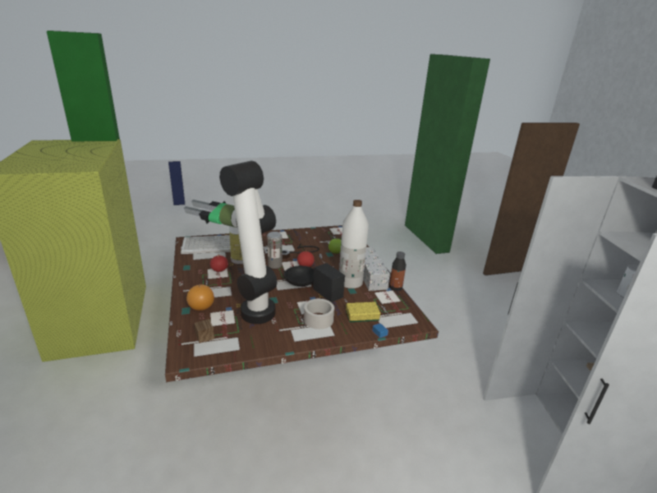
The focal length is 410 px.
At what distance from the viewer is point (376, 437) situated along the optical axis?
1.743 m

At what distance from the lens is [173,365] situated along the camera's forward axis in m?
1.071

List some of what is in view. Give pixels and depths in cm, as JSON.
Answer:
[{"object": "bowl", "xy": [300, 275], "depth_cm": 149.8}, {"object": "can", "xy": [274, 250], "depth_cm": 150.2}, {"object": "box", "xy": [374, 271], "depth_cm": 143.0}]

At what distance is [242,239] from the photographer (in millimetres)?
1157

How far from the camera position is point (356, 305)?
1306 mm

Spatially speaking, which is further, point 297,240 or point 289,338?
point 297,240

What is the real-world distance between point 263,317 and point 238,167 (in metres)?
0.451

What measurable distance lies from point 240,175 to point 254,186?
0.059 m

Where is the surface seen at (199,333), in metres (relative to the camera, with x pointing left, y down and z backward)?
(0.357, 0.241, -1.137)

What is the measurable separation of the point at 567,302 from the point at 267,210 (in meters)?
1.373

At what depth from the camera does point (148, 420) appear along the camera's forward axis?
1760 millimetres

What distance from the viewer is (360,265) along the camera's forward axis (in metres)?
1.418

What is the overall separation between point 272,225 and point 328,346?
0.393m

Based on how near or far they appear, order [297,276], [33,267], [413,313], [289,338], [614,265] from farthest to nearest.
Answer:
[33,267], [614,265], [297,276], [413,313], [289,338]

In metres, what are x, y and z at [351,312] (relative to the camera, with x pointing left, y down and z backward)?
(-0.070, 0.205, -1.269)

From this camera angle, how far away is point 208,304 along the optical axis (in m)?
1.264

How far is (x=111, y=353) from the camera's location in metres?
2.108

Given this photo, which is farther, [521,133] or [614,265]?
[521,133]
